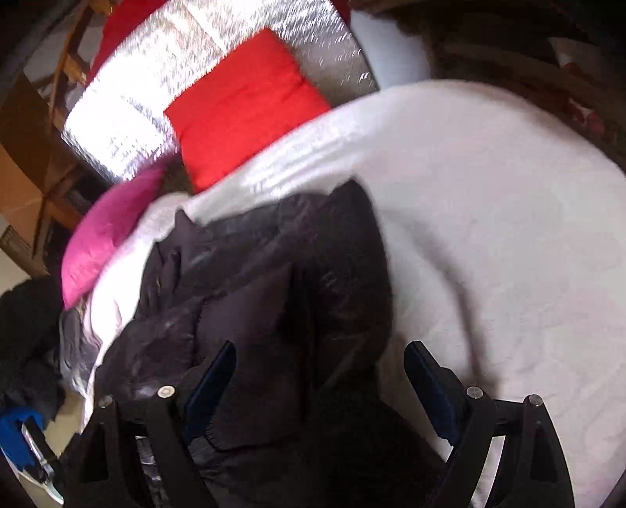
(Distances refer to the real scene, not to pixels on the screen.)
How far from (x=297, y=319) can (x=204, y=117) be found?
2.089 ft

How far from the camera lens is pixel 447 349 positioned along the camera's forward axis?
11.5 centimetres

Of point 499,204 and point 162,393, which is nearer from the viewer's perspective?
point 162,393

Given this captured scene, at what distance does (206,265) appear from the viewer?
24.0cm

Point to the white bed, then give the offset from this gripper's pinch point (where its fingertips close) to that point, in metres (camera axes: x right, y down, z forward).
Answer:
[488,215], offset (0.123, -0.080, 0.009)

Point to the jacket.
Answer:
(266, 297)

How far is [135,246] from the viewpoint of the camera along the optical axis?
15.97 inches

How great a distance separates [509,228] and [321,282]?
0.443ft

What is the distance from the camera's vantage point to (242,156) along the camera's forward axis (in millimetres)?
478

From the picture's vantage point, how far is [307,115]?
0.449 meters

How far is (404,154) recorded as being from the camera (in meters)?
0.216

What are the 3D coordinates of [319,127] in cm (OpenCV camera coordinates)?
(0.4, -26.2, 36.7)

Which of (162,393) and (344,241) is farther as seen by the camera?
(344,241)

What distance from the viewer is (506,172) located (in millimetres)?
146

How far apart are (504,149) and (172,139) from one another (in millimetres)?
874

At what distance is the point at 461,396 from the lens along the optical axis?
0.219ft

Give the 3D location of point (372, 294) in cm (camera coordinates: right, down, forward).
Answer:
(2.7, 0.9, 11.5)

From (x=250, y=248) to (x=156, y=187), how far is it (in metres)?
0.570
